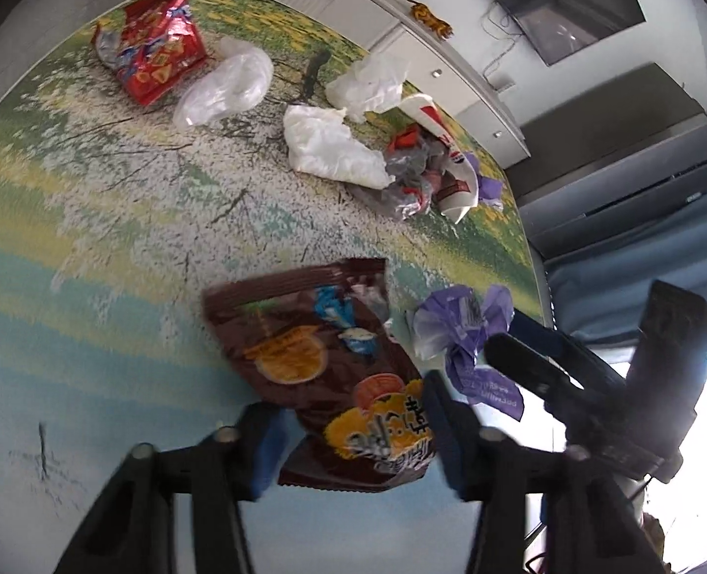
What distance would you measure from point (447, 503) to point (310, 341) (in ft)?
0.52

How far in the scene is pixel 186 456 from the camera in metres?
0.07

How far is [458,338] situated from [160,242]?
6.33 inches

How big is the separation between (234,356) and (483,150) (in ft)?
1.66

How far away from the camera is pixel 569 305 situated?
1.87 m

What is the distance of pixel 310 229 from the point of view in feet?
0.53

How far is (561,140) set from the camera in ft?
4.58

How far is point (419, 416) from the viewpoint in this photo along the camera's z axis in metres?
0.10

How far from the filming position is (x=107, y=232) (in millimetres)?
92

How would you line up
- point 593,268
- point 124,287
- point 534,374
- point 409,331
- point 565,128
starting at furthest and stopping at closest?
point 593,268 → point 565,128 → point 409,331 → point 534,374 → point 124,287

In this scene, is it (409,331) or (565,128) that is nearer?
(409,331)

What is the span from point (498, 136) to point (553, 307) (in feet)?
4.51

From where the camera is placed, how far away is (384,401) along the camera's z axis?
0.10m

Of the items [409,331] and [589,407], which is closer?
[589,407]

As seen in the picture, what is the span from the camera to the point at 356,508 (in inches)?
4.79

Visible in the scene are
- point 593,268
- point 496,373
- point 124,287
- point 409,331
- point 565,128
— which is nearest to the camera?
point 124,287

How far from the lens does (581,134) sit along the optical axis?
1.28 meters

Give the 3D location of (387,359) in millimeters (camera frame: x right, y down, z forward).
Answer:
(13, 28, 115)

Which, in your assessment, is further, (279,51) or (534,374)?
(279,51)

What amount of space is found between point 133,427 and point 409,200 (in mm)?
196

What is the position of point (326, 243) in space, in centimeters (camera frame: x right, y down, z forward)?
(-1.5, -2.4, 16.4)

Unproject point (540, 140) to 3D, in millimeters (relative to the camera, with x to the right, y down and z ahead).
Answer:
(1211, -973, 1522)

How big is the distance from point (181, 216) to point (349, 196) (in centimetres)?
10.7
